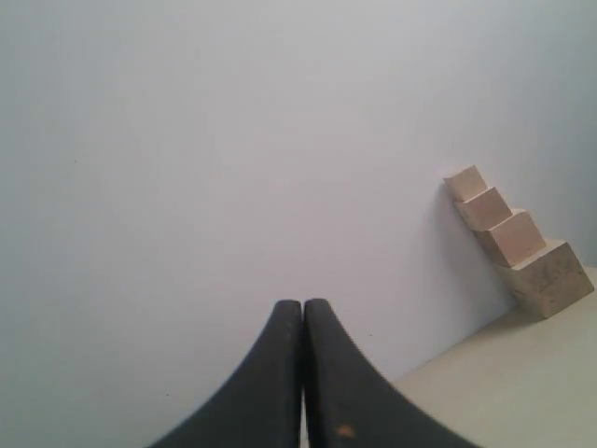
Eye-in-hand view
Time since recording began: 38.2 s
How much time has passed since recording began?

38.2 seconds

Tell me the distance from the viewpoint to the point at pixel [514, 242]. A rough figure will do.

approx. 64 cm

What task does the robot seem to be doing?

Probably stacking or unstacking blocks

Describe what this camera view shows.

A tilted view shows a plain pale wall meeting a light tan surface. At the right, wooden blocks sit in a stack that gets wider toward its base. Dark, pointed gripper fingers reach in from the bottom edge.

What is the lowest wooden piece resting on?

It is resting on the pale, flat surface at the lower right.

